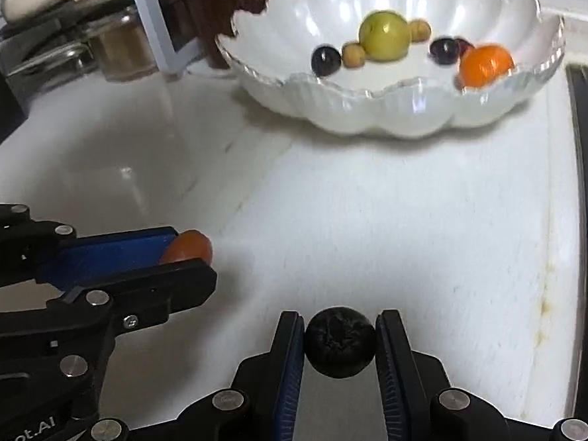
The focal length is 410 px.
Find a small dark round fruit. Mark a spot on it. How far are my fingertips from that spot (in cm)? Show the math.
Where the fingertips would meet: at (342, 325), depth ≈ 12.9 cm
Small dark round fruit: at (338, 342), depth ≈ 11.5 cm
Ahead = object depth − fingertip depth = 11.5 − 12.9 = -1.4 cm
Right of the fingertips ≈ -0.1 cm
Down from the fingertips ≈ 0.1 cm
Straight-line distance = √(ahead² + right² + down²) = √((-1.4)² + (-0.1)² + 0.1²) = 1.4 cm
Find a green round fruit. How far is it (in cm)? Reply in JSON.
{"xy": [385, 37], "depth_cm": 33.6}
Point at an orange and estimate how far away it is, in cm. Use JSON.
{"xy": [487, 64], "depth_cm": 27.9}
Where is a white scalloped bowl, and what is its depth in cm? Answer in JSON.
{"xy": [399, 114], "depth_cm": 23.0}
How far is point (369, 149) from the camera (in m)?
0.285
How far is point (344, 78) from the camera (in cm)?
34.8
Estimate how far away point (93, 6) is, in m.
0.368
